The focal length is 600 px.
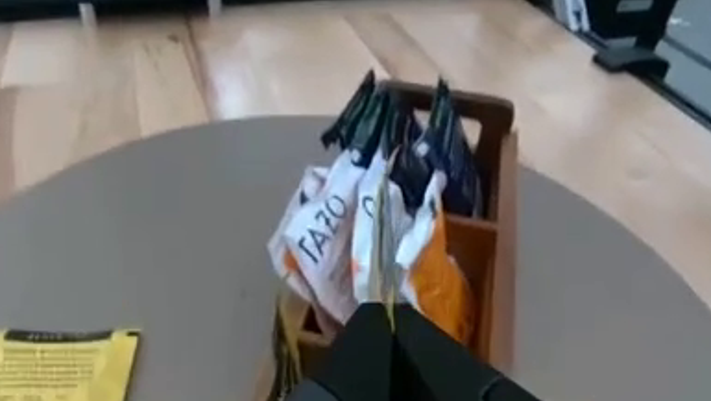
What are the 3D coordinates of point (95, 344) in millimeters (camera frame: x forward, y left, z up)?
(242, 109, -60)

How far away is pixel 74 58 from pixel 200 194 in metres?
0.20

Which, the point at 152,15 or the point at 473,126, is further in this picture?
the point at 152,15

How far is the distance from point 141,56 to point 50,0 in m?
0.11

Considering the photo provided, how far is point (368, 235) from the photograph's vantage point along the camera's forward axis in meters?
0.20

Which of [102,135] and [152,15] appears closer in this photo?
[102,135]

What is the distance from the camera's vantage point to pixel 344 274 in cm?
20.3

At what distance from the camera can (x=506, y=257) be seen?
0.24 metres

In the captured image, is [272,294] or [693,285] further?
[693,285]

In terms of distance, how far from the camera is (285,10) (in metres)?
0.56

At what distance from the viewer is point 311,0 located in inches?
22.75

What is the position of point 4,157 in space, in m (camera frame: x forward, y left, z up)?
(0.349, 0.210, 0.025)

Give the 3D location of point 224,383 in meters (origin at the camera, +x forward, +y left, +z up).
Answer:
(0.238, 0.054, -0.075)

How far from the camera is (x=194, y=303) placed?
0.887 feet

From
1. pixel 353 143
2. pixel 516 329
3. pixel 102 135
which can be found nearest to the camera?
pixel 353 143

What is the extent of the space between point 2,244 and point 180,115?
0.480 feet

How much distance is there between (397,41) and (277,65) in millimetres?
112

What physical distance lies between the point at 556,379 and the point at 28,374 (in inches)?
8.49

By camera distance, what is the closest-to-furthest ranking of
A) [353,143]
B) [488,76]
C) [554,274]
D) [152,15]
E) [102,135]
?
[353,143] → [554,274] → [102,135] → [488,76] → [152,15]

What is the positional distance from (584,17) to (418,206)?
0.43 m

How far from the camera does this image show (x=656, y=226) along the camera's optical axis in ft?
1.12

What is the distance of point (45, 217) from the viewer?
0.31 m

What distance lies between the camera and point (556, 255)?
314 mm
